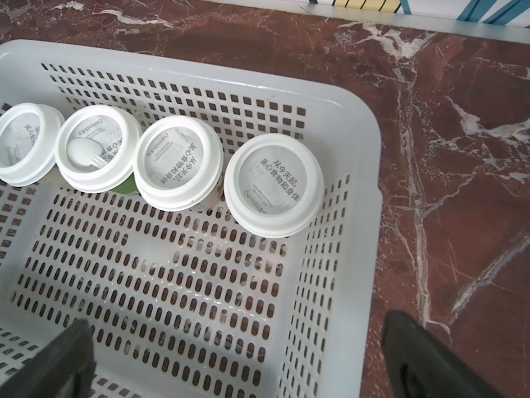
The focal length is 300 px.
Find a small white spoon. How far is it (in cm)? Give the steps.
Location: (80, 152)
Edges: (66, 151), (101, 154)
Apparent span = sqrt((101 - 66)^2 + (154 - 151)^2) = 35 px
Real span ≈ 2.8 cm
Depth = focal length * real span / apparent span = 300 * 2.8 / 35 = 24.0 cm
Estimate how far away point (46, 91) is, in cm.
30.7
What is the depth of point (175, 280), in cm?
28.0
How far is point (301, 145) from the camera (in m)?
0.223
